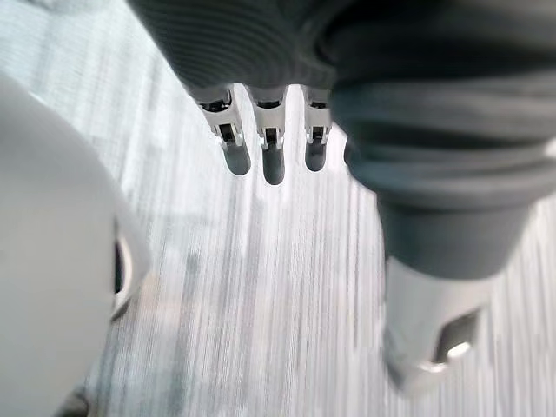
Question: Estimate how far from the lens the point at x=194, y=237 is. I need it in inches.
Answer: about 20.1 inches

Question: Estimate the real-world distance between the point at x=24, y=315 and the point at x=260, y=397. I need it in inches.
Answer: about 17.8 inches

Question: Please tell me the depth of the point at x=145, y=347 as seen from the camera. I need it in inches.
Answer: about 17.8 inches

